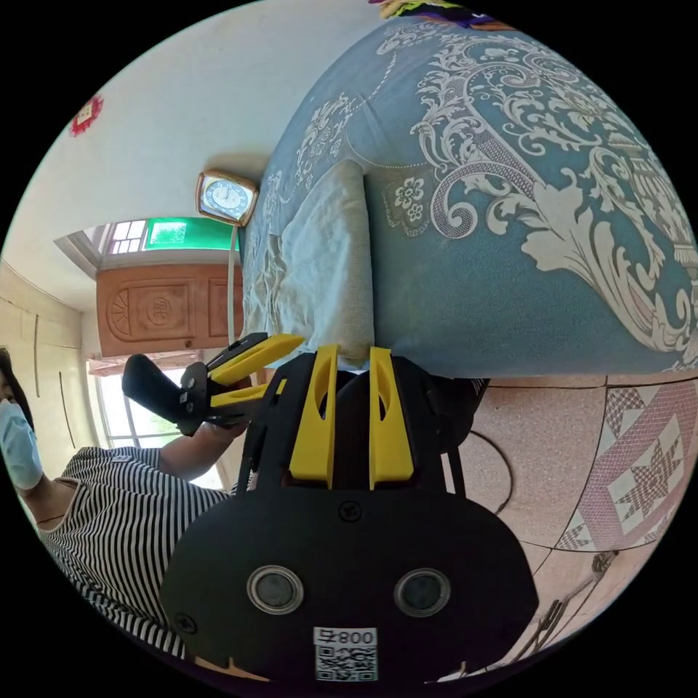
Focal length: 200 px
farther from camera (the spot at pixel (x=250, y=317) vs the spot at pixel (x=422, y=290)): The spot at pixel (x=250, y=317)
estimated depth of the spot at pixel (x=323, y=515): 4.4 cm
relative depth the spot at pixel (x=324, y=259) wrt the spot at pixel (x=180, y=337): -173.5 cm
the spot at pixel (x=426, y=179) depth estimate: 16.7 cm
